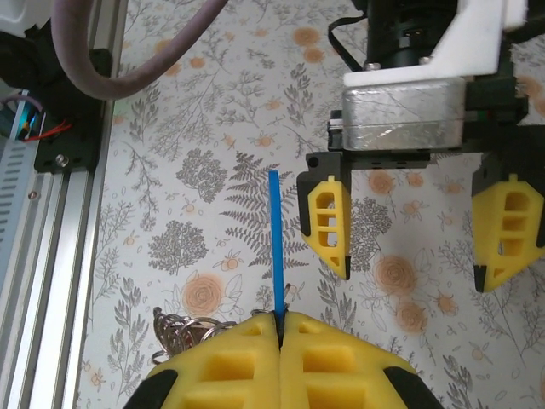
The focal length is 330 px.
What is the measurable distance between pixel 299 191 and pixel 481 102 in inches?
4.16

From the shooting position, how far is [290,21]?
1.645ft

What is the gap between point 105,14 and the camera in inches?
20.35

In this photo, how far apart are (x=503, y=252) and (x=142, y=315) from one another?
304 millimetres

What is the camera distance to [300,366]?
0.208 feet

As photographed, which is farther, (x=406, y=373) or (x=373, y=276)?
(x=373, y=276)

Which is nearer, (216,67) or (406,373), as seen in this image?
(406,373)

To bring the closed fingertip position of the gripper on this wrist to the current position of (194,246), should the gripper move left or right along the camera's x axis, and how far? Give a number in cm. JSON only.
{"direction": "left", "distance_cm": 8.7}

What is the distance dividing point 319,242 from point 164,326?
0.651 ft

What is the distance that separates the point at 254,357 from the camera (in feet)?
0.225

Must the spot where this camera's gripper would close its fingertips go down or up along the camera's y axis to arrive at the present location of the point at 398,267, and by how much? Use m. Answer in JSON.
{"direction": "down", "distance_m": 0.030}

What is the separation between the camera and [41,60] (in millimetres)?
326

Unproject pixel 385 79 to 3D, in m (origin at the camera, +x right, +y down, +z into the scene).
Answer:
(0.039, -0.044, 0.118)

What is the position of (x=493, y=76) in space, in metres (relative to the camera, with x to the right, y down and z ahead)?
(0.073, -0.043, 0.110)

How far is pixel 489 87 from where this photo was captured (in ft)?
0.361

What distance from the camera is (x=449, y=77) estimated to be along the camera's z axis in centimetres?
11.1

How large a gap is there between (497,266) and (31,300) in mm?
402

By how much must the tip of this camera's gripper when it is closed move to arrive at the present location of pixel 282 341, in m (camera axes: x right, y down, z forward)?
(0.000, -0.005, -0.019)

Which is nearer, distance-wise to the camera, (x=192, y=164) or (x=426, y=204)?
(x=426, y=204)

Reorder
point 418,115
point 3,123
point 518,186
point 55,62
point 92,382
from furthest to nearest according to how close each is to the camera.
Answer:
point 3,123, point 55,62, point 92,382, point 518,186, point 418,115

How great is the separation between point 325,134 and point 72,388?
0.371m

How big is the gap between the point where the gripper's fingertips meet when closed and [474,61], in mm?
106

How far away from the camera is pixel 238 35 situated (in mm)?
491

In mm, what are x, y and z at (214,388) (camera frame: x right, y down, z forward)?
(-11, 32, 57)

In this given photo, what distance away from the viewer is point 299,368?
6.3 cm

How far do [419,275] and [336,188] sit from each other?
0.655 ft

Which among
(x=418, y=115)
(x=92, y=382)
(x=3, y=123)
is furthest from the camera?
(x=3, y=123)
